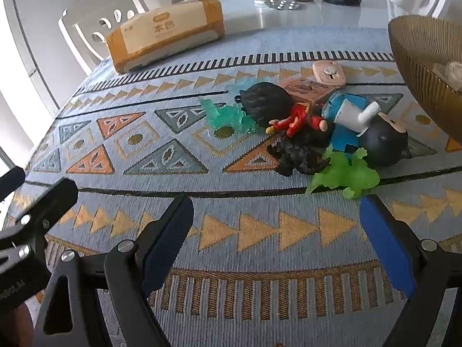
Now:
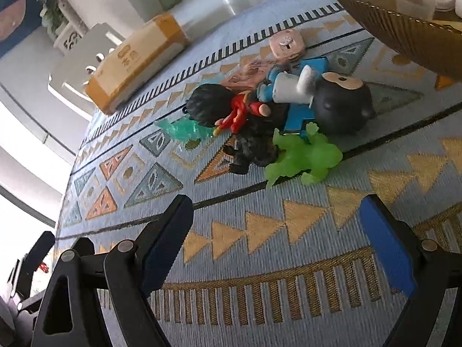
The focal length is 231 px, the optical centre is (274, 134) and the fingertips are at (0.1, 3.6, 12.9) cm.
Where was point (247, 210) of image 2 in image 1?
[281, 210]
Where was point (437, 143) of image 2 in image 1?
[442, 190]
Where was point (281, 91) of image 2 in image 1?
[343, 114]
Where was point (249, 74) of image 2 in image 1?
[304, 89]
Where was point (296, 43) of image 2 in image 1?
[339, 76]
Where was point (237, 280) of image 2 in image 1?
[264, 275]
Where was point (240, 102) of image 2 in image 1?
[302, 111]
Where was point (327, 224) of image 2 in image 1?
[356, 235]
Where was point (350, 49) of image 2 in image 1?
[383, 97]
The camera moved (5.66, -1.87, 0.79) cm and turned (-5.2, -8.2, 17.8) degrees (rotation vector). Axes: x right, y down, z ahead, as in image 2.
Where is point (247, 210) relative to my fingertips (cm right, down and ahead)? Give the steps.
Same point in image 1: (281, 210)
Lens distortion: small
With the camera's turn undone = (281, 210) rotated by (5.2, 8.2, -17.8) degrees = (333, 178)
Shift in x = 333 - 247 = 86 px
Pixels from centre = 333 - 274 = 59 px
Depth = (focal length * move right - pixels from centre * move ahead) / shift = (231 * 5.66 - 59 * 0.79) / 86 = (1307.46 - 46.61) / 86 = 1260.85 / 86 = 14.7 cm
Right of the camera ~ -1.8 cm
Down from the camera ~ 5.0 cm
Offset = (right, down, depth) - fingertips = (-1.8, 5.0, 14.7) - (0.1, 3.6, 12.9) = (-1.9, 1.4, 1.8) cm
Between the fingers? no
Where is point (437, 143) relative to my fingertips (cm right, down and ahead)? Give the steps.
Same point in image 1: (442, 190)
Lens distortion: too large to triangulate
Estimated depth ~ 11.7 cm
Right of the camera ~ 10.1 cm
Down from the camera ~ 0.5 cm
Offset = (right, down, depth) - fingertips = (10.1, 0.5, 11.7) - (0.1, 3.6, 12.9) = (10.0, -3.1, -1.2) cm
Between the fingers? no
